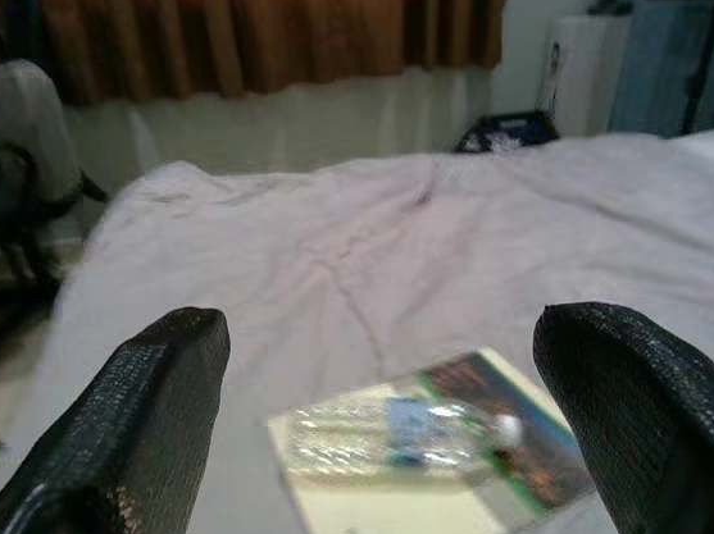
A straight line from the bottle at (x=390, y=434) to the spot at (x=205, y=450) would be 0.416 m long.
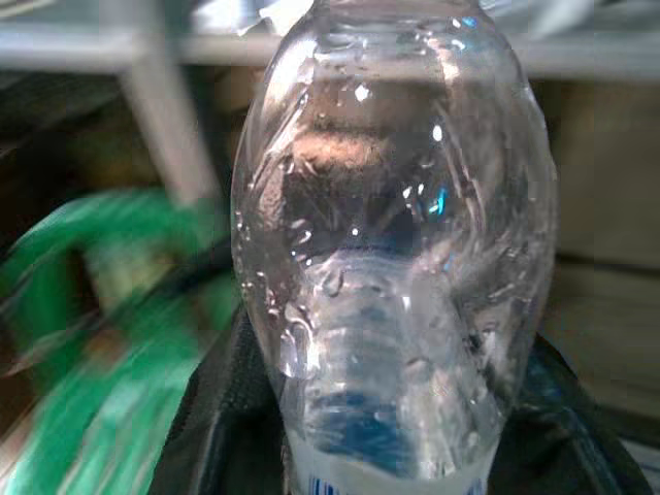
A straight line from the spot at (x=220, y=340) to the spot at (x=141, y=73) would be 0.469 m long.
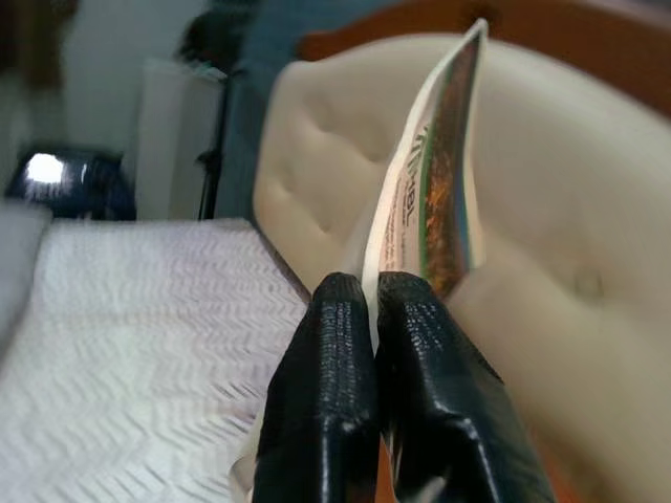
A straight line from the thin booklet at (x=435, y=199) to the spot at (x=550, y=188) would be 0.287 m long.
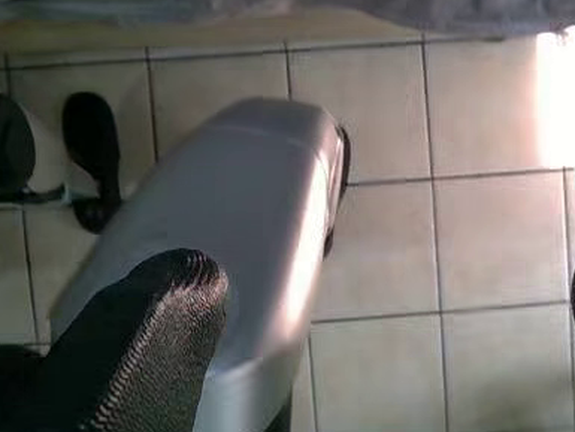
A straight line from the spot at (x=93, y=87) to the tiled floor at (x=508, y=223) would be 0.589 m long.
